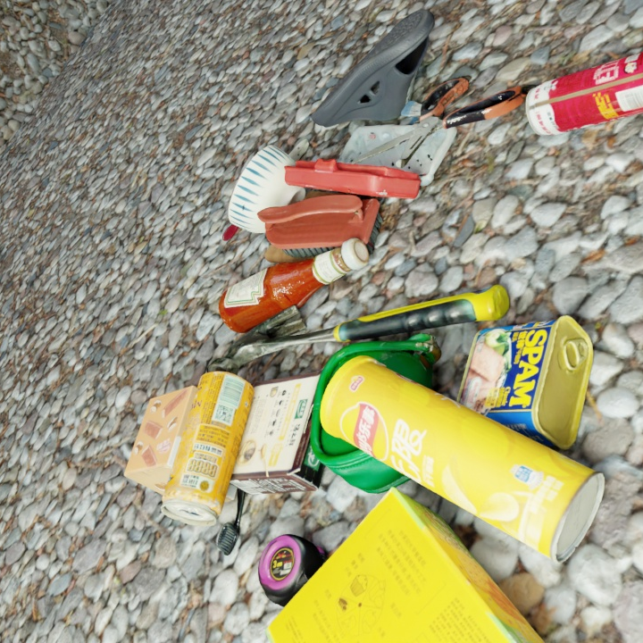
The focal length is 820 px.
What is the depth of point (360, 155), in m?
0.945
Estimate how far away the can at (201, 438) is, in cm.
81.1
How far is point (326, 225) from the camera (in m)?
0.921
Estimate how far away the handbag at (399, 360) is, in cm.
73.7
